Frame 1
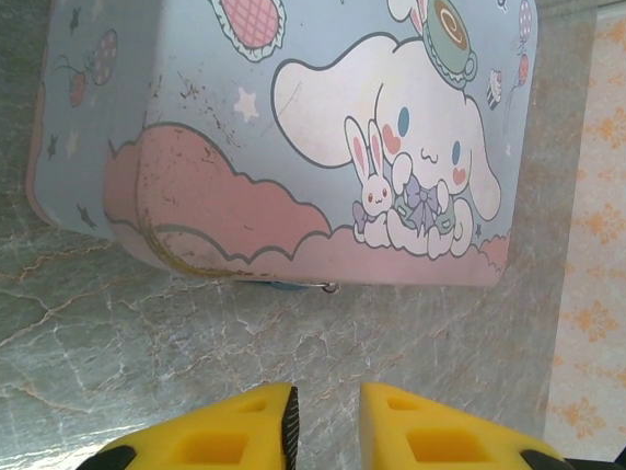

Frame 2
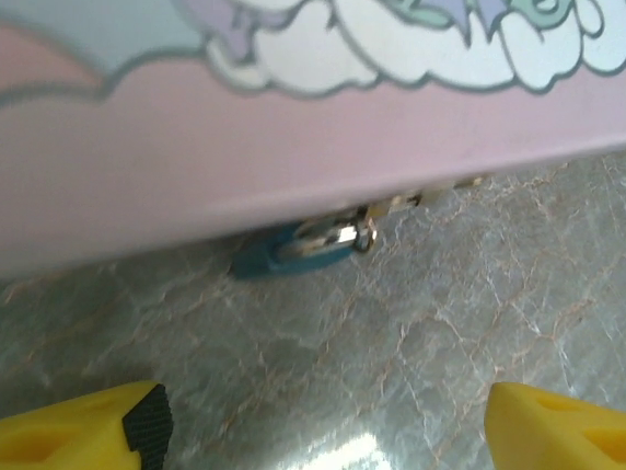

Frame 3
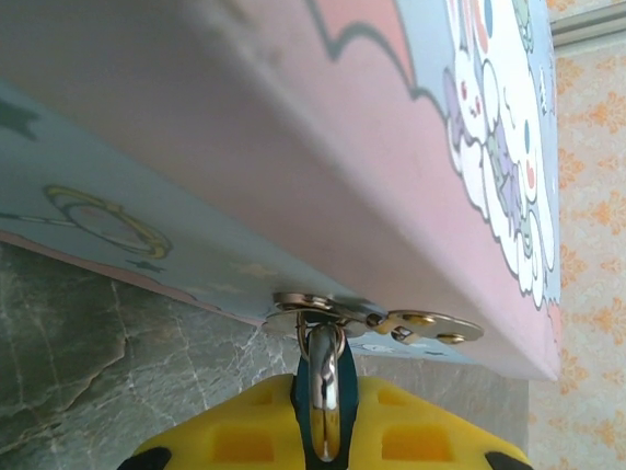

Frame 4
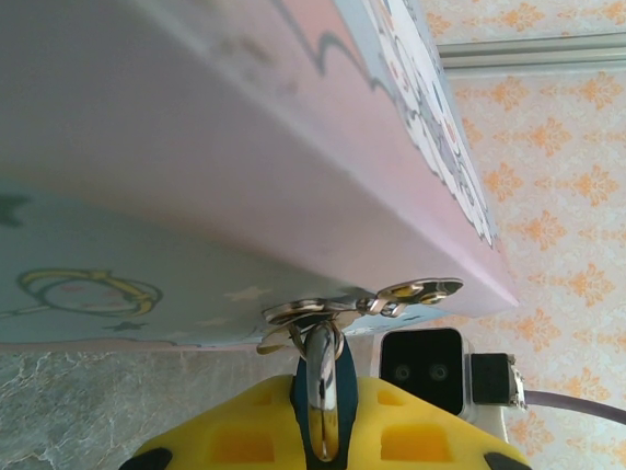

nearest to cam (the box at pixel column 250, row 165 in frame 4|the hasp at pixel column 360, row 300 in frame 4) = The box
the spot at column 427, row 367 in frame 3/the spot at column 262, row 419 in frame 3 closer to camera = The spot at column 262, row 419 in frame 3
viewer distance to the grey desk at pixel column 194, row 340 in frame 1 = 164 millimetres
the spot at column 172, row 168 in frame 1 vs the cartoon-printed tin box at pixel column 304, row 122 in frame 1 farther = The cartoon-printed tin box at pixel column 304, row 122 in frame 1
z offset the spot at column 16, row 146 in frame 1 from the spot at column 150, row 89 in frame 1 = 50 millimetres
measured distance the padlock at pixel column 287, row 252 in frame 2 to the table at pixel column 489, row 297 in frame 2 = 99 millimetres
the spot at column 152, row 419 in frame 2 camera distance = 85 millimetres
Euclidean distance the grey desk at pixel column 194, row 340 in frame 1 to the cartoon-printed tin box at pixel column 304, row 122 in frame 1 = 106 millimetres
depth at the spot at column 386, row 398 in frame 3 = 80 millimetres
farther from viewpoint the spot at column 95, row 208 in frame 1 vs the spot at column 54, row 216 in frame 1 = The spot at column 54, row 216 in frame 1
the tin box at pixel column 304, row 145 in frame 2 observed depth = 40 millimetres
